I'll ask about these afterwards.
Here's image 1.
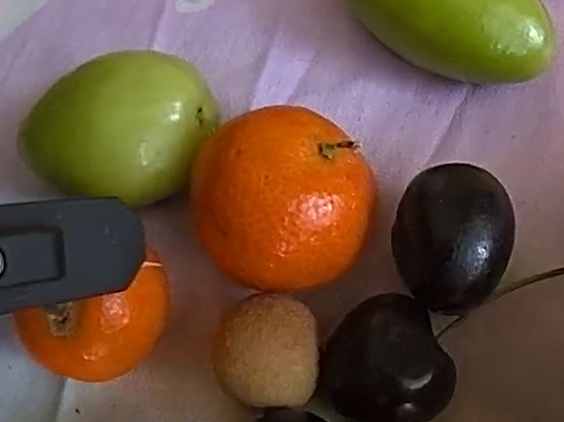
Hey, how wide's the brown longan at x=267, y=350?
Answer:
23 mm
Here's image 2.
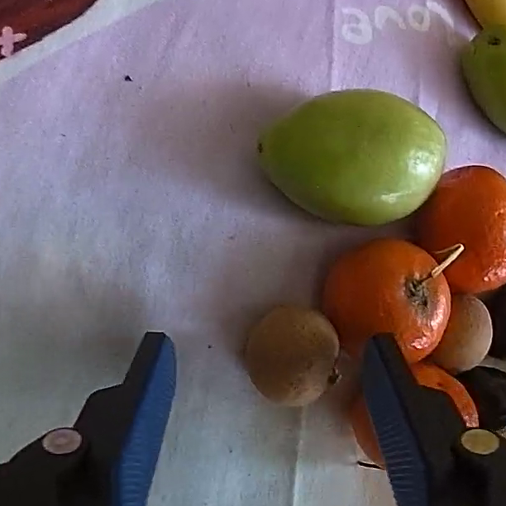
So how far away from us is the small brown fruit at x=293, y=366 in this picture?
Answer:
124 mm
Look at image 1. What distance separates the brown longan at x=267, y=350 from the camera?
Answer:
124 mm
